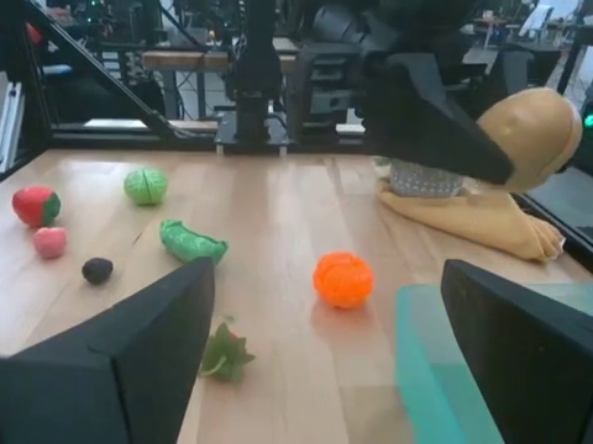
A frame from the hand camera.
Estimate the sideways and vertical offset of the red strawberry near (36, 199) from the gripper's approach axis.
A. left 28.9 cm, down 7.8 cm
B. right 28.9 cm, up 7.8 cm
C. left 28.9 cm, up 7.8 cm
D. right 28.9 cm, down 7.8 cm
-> A
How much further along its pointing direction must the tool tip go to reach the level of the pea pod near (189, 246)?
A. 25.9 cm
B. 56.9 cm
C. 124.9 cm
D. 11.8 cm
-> A
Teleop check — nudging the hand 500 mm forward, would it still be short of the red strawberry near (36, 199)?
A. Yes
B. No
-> B
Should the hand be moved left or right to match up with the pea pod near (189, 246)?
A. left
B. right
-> A
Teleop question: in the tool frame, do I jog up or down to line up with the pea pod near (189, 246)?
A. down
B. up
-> A
